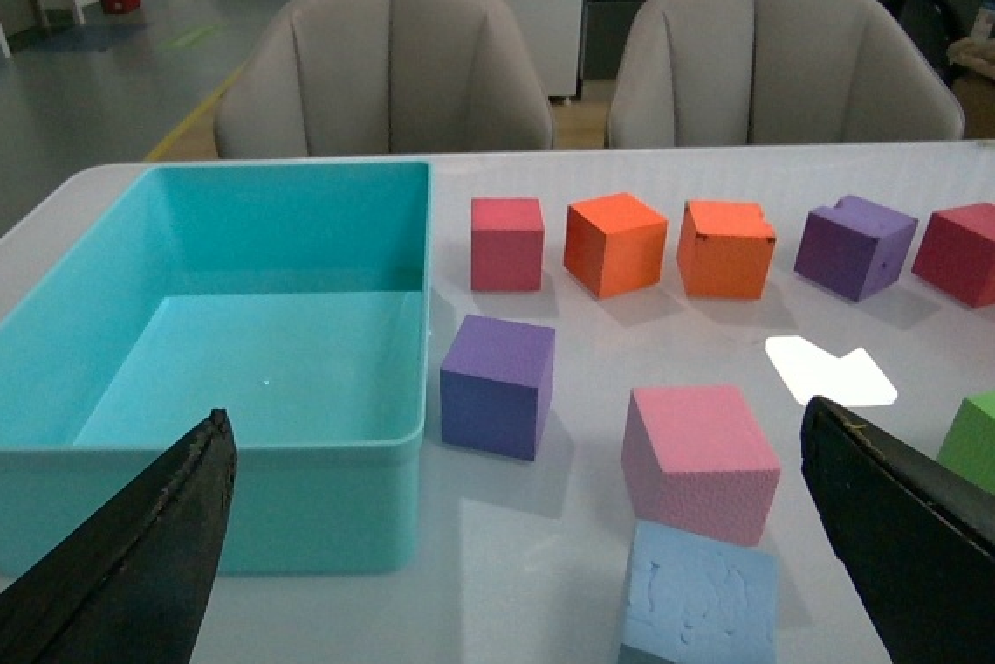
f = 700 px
the blue block near x=702, y=596 lateral side: Right
depth reading for the blue block near x=702, y=596: 28cm
Aim at the blue block near x=702, y=596 image vertical direction: Down
